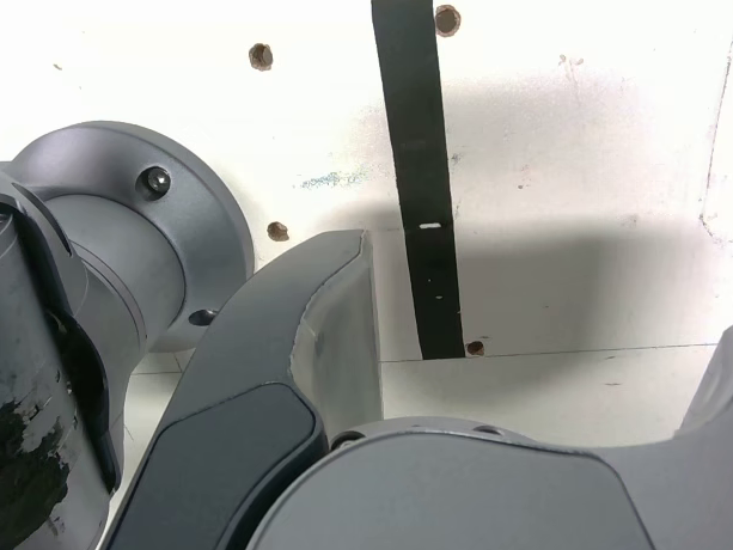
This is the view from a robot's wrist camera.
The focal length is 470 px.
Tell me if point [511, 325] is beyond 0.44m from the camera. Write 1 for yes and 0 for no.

0

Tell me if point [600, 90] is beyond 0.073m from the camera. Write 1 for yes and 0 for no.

1

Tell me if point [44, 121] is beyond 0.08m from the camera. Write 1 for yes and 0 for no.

1

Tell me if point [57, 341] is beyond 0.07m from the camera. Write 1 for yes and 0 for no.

1

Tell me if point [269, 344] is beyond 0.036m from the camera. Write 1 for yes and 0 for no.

1

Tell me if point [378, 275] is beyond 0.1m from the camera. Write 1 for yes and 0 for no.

1

